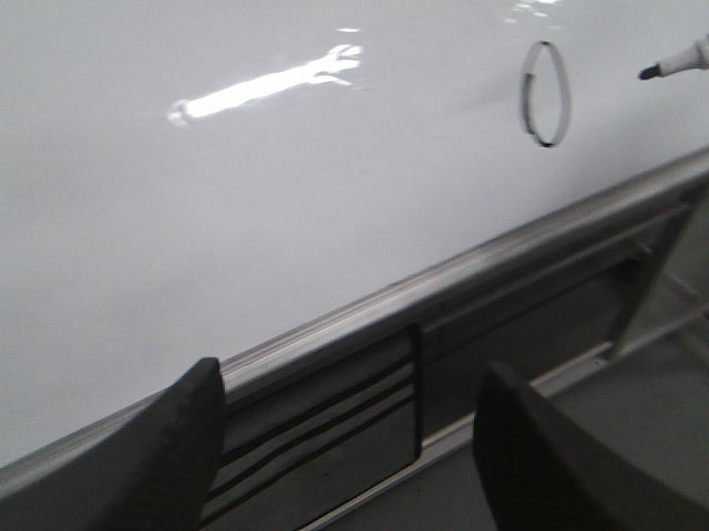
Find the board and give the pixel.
<265, 83>
